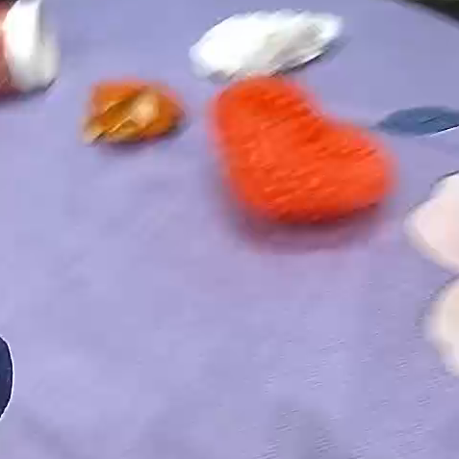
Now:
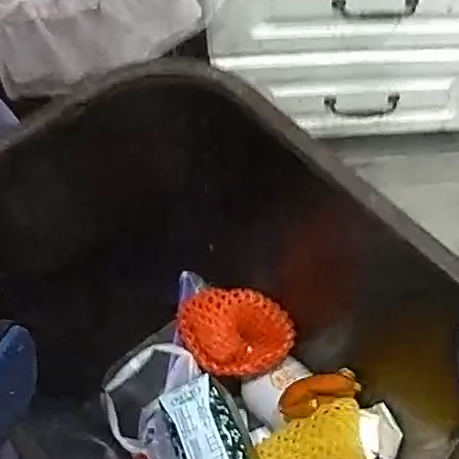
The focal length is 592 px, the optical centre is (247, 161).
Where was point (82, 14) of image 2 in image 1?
out of view
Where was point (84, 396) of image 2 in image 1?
out of view
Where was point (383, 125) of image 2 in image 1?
out of view
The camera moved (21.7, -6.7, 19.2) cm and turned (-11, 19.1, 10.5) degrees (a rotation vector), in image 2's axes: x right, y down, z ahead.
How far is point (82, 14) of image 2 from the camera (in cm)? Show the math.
Same point in image 1: out of view, so can't triangulate
Depth ≈ 65.3 cm
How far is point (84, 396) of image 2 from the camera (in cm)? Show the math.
Same point in image 1: out of view, so can't triangulate
Depth ≈ 44.0 cm
